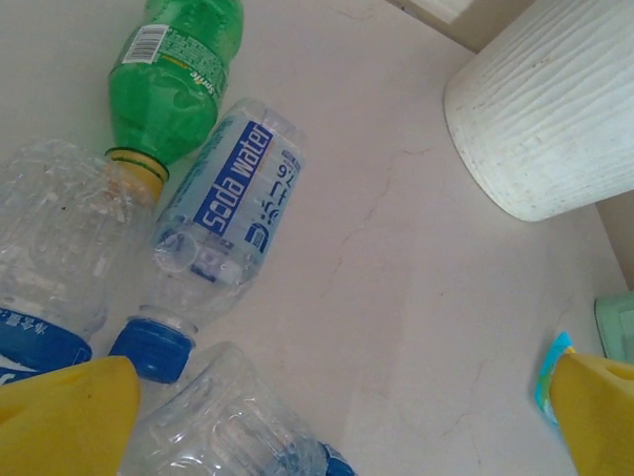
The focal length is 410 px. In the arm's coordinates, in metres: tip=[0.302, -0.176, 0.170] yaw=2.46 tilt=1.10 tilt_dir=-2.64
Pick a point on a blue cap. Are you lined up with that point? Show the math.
Blue cap: at (154, 347)
Going straight down, the gripper lands at: (196, 411)
Error right in the image ≈ -0.017 m
Error up in the image ≈ 0.025 m
Image right, in the arm's axes = (cos(yaw), sin(yaw)) = (cos(2.46), sin(2.46)) = (-0.777, 0.630)
Image up, in the arm's axes = (-sin(yaw), cos(yaw)) = (-0.630, -0.777)
Move = error right · image right + error up · image up = -0.017 · (-0.777, 0.630) + 0.025 · (-0.630, -0.777) = (-0.003, -0.030) m
New position = tip + move = (0.302, -0.176) + (-0.003, -0.030) = (0.299, -0.206) m
Length of the move = √((-0.003)² + (-0.030)²) = 0.030 m
Lined up (within 0.02 m)? 0.030 ≥ 0.02, so no
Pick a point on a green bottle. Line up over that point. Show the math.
Green bottle: at (169, 74)
Going straight down, the gripper lands at: (196, 411)
Error right in the image ≈ -0.043 m
Error up in the image ≈ 0.157 m
Image right, in the arm's axes = (cos(yaw), sin(yaw)) = (cos(2.46), sin(2.46)) = (-0.777, 0.630)
Image up, in the arm's axes = (-sin(yaw), cos(yaw)) = (-0.630, -0.777)
Move = error right · image right + error up · image up = -0.043 · (-0.777, 0.630) + 0.157 · (-0.630, -0.777) = (-0.065, -0.149) m
New position = tip + move = (0.302, -0.176) + (-0.065, -0.149) = (0.237, -0.325) m
Length of the move = √((-0.065)² + (-0.149)²) = 0.163 m
Lined up to begin with (within 0.02 m)? 0.163 ≥ 0.02, so no
